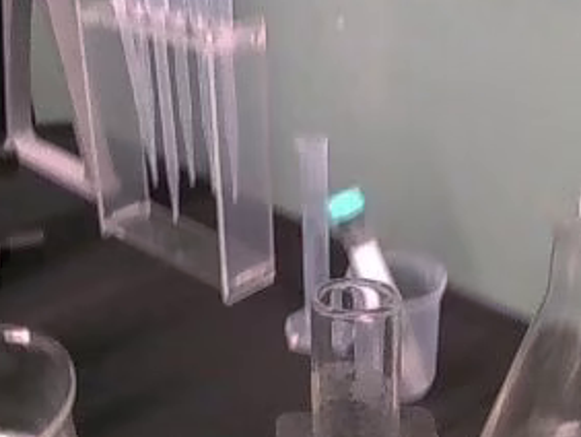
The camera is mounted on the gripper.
How far is the spot at (x=511, y=400) from where the picture was taken?
1: 38 cm
2: 154 cm
3: 61 cm
4: 96 cm
1

The spot at (x=163, y=285) to the spot at (x=256, y=419), how far?
1: 34 cm
2: 11 cm
3: 16 cm
4: 23 cm
3

How much larger is the depth of the spot at (x=54, y=116) than that of the spot at (x=256, y=419)?
1: 106 cm
2: 56 cm
3: 199 cm
2

